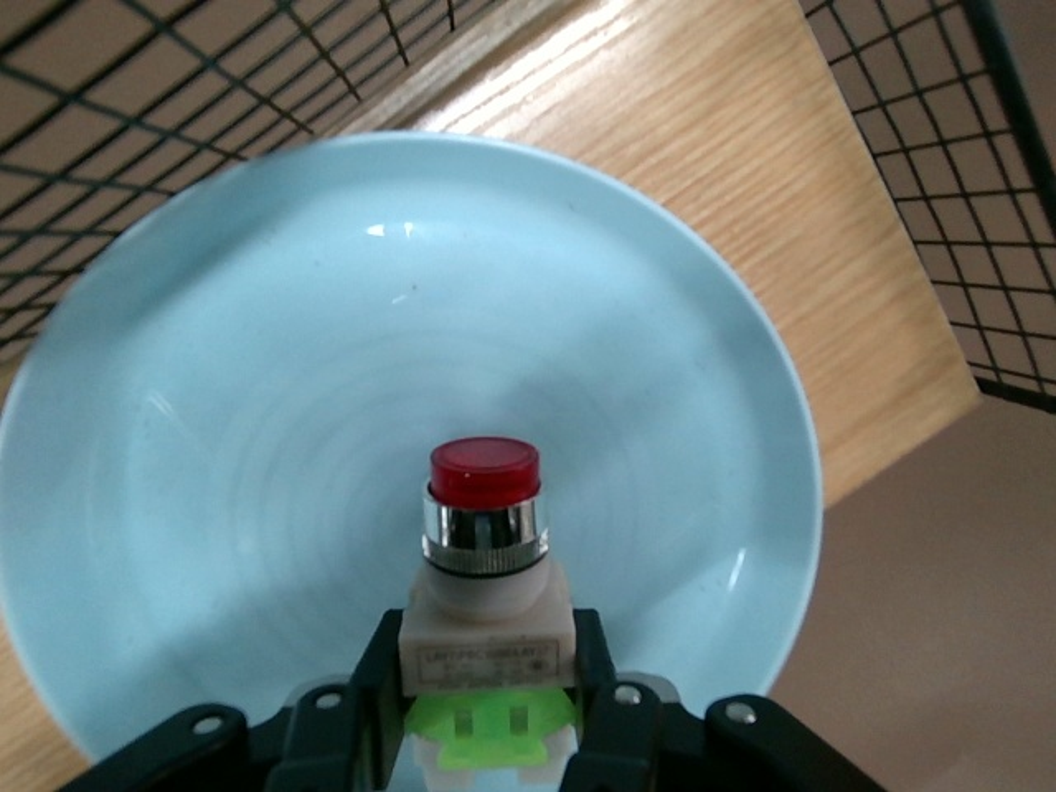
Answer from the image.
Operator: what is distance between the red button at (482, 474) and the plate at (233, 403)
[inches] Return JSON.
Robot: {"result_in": 2.6}
